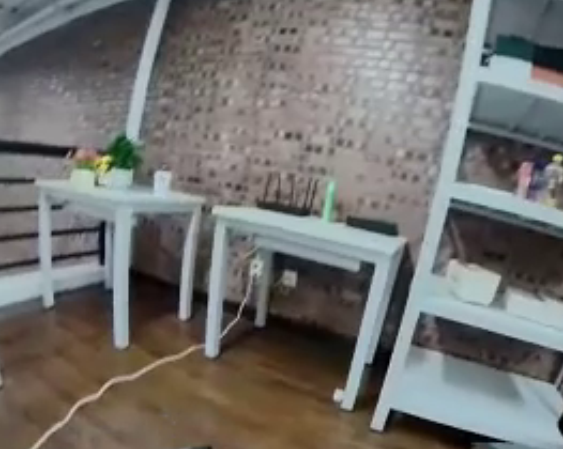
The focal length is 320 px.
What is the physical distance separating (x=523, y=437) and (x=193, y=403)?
1310mm

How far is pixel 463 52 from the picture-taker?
4.881 feet

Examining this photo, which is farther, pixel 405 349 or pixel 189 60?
pixel 189 60

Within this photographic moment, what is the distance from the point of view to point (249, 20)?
6.748ft

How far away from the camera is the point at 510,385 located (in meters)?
1.169

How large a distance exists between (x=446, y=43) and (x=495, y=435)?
1.900m

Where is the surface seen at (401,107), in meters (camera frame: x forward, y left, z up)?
(1.642, -0.610, 0.641)

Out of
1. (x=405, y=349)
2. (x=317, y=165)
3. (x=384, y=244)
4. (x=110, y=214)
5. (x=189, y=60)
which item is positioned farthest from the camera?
(x=189, y=60)

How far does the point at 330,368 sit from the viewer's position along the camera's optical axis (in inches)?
60.77

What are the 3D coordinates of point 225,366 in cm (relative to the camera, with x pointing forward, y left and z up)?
(145.9, 28.6, -66.7)

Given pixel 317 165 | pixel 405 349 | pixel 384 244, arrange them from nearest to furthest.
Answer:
pixel 405 349
pixel 384 244
pixel 317 165

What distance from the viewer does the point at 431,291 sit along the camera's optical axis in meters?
1.098

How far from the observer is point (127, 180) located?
1639 millimetres

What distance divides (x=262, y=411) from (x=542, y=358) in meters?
1.483

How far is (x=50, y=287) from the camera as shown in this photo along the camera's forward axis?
1.798m

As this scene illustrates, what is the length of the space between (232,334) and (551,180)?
5.661 feet

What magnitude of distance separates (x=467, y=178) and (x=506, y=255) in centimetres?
44.5

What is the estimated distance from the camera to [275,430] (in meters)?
1.044

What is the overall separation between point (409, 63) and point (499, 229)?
1009mm

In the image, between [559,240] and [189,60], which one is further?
[189,60]

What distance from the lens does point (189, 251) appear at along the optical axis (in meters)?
1.881

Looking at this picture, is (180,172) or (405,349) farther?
(180,172)

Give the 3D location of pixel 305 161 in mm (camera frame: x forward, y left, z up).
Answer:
(1886, -129, 365)
